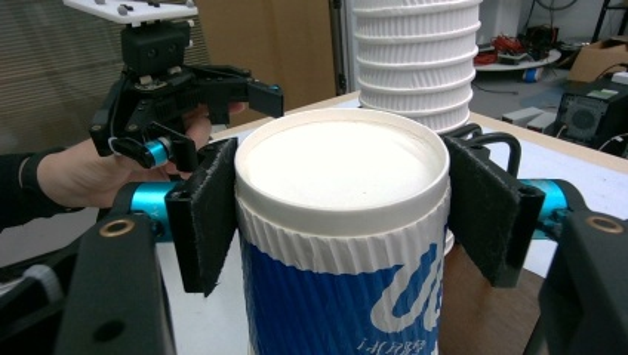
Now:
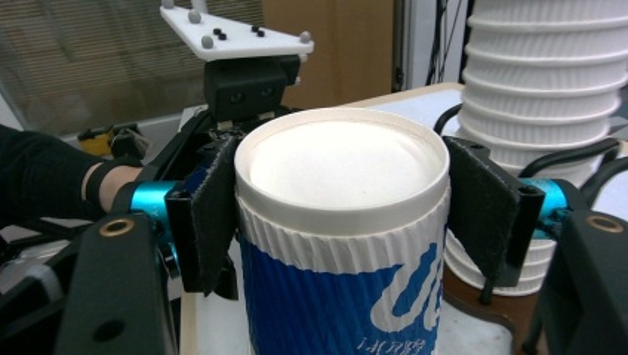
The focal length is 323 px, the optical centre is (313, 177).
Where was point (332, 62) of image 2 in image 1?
[276, 72]
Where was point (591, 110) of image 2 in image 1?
[449, 102]
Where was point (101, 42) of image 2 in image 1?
[23, 62]
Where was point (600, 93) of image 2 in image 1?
[452, 89]
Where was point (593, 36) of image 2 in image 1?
[436, 45]
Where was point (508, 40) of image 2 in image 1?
[380, 50]
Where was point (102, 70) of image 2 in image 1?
[28, 93]
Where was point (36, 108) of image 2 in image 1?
out of view
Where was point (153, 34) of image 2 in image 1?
[84, 53]
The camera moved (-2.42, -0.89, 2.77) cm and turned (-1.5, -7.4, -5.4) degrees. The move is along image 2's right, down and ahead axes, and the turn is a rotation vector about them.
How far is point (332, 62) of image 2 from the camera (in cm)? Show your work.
Match in image 1: (276, 72)
Lens distortion: small
Corrected for the turn = (276, 72) rotated by (1.5, 7.4, 5.4) degrees = (328, 62)
Disparity in x = 328 − 332 = -4 px, too small to triangulate
Depth by eye ≈ 188.1 cm
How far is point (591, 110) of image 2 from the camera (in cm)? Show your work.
Match in image 1: (449, 102)
Lens distortion: small
Corrected for the turn = (449, 102) rotated by (1.5, 7.4, 5.4) degrees = (510, 104)
Disparity in x = 510 − 591 = -81 px
Pixels from centre = 510 − 313 = 197 px
Depth = (focal length × move right − pixels from centre × move ahead) ÷ disparity = (323 × (-2.42) − 197 × 2.77) ÷ (-81) = (-781.66 − 545.69) ÷ (-81) = -1327.35 ÷ (-81) = 16.4 cm
